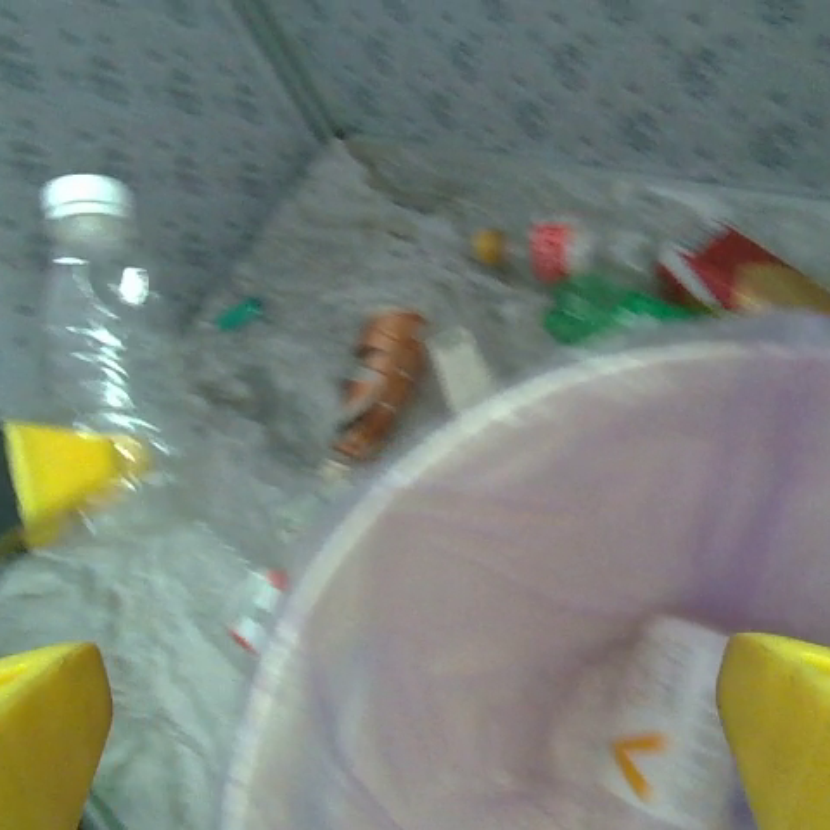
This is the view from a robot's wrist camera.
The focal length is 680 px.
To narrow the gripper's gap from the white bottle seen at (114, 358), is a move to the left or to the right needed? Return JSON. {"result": "left"}
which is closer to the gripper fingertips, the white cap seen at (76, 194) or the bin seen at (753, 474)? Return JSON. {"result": "bin"}
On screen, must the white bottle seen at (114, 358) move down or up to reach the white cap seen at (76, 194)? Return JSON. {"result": "up"}
